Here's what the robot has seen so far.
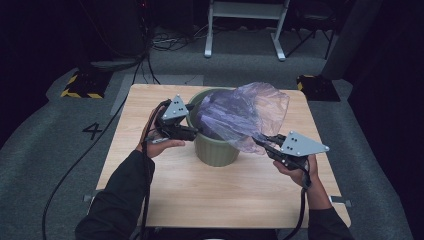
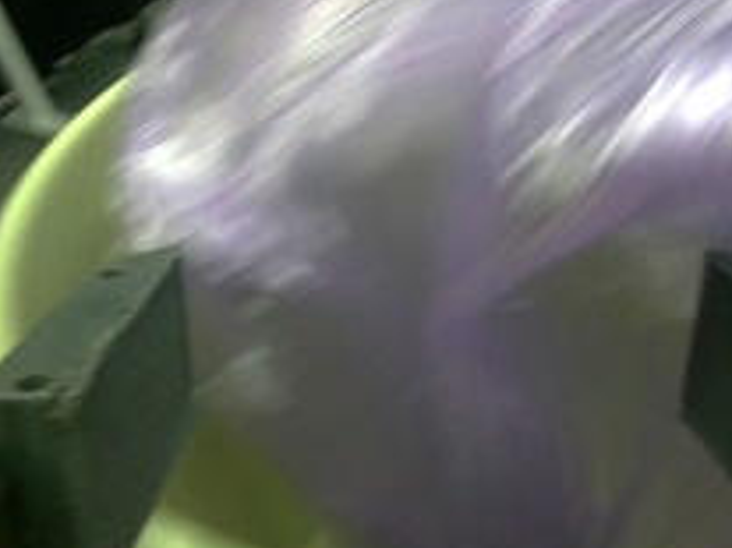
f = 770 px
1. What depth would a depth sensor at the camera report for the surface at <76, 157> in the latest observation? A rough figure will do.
Approximately 203 mm.
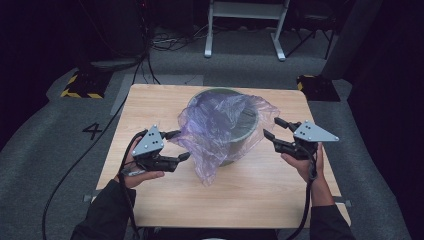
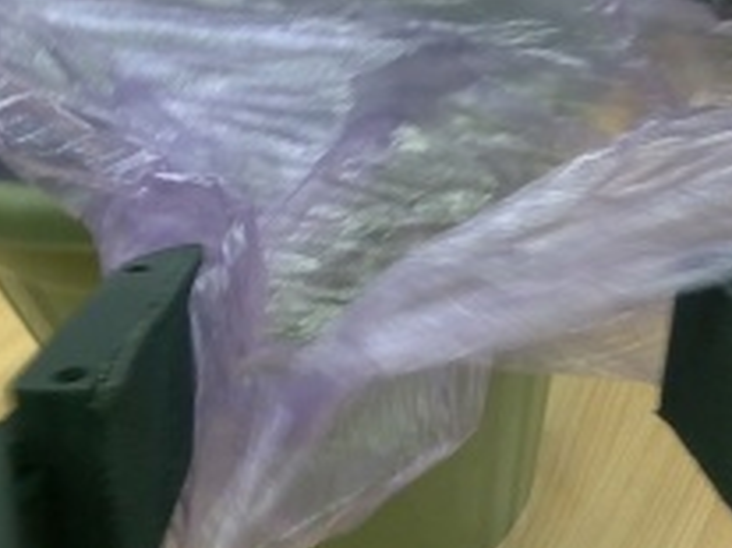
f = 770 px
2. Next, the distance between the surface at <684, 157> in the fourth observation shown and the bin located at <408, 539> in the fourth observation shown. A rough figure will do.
Approximately 185 mm.
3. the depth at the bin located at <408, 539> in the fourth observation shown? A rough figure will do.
Approximately 252 mm.
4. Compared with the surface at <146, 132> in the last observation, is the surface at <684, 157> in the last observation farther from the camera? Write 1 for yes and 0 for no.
0
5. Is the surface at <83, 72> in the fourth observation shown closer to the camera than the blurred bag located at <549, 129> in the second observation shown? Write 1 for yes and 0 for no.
0
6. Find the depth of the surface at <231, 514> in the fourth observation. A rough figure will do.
Approximately 97 mm.
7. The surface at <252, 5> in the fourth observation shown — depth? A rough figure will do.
Approximately 167 mm.
